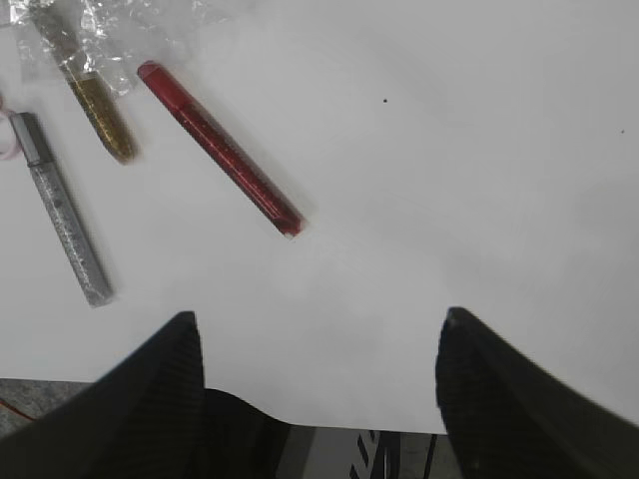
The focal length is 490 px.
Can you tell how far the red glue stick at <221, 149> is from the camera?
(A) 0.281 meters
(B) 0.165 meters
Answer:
(A)
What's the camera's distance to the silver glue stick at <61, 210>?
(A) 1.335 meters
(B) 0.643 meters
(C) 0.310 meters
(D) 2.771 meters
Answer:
(C)
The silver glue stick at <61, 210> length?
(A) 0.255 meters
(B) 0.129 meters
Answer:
(B)
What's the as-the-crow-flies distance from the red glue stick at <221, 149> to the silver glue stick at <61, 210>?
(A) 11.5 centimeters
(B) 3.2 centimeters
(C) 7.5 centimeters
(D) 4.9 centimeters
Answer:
(A)
